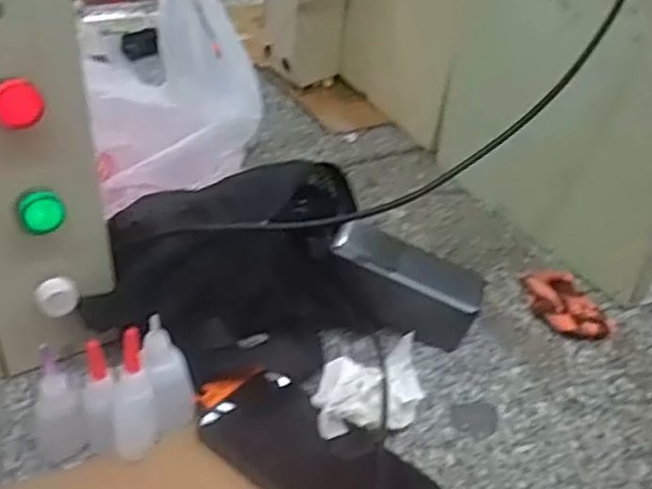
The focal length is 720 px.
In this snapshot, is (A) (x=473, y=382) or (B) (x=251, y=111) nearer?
(A) (x=473, y=382)

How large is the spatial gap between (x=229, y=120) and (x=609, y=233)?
37.2 centimetres

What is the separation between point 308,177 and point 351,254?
10.8cm

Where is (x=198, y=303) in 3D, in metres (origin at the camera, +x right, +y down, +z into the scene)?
(-0.096, 0.044, 0.546)

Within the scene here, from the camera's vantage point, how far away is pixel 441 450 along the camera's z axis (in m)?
0.51

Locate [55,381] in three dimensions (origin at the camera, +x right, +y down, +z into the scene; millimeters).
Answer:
(-172, 87, 462)

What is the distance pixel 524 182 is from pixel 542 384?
22.7 cm

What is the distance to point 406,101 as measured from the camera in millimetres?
915

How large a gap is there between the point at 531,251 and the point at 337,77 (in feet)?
1.36

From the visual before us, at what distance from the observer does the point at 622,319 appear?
0.64m

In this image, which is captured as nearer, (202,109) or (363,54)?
(202,109)

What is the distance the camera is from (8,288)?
1.637 feet

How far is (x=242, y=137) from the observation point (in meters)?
0.71

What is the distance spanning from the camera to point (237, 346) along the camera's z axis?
55.6 centimetres

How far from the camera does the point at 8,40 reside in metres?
0.41

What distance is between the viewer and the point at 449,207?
0.78 metres

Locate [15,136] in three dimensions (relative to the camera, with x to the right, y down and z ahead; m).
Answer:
(-0.187, -0.065, 0.440)

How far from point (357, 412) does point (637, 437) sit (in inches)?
8.57

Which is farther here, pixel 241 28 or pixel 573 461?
pixel 241 28

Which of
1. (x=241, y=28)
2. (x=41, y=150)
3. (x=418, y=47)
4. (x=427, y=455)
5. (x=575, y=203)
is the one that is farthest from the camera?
(x=241, y=28)

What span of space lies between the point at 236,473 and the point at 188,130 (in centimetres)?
35.1

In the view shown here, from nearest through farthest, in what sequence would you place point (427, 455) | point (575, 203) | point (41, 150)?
point (41, 150) → point (427, 455) → point (575, 203)

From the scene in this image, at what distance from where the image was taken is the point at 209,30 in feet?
2.28
